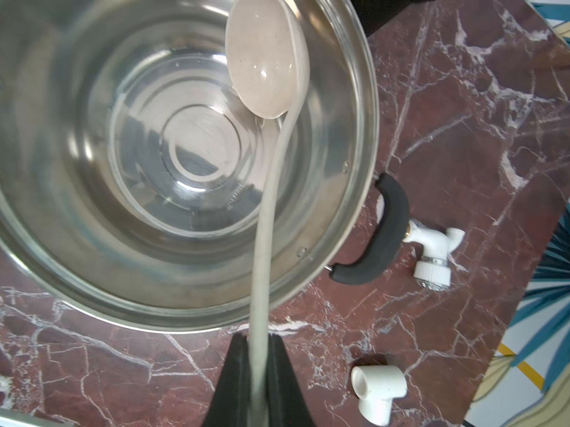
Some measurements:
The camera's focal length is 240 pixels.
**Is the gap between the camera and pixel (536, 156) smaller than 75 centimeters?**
Yep

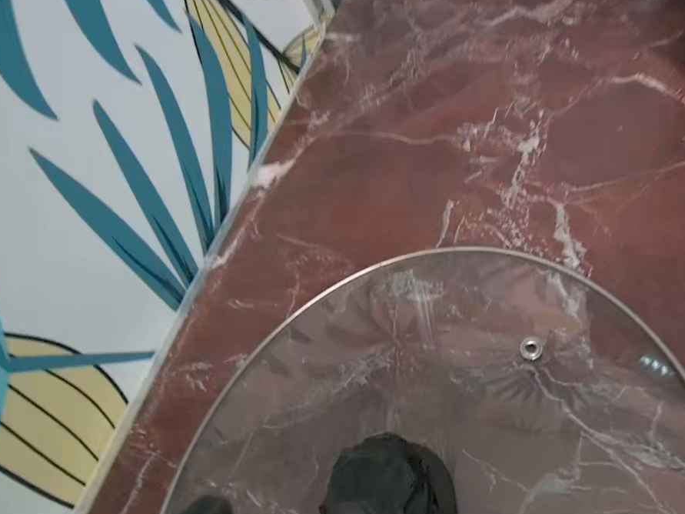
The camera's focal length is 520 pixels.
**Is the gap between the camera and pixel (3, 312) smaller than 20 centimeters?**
Nope

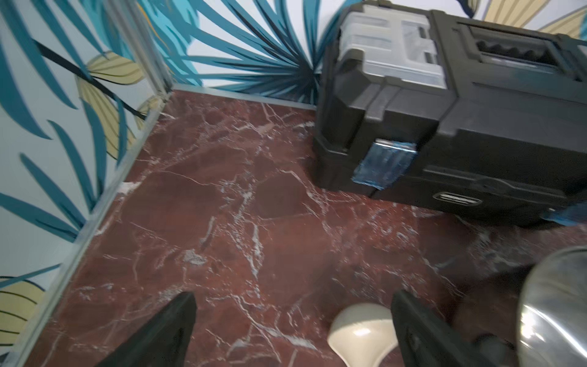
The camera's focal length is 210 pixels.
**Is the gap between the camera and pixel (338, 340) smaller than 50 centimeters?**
Yep

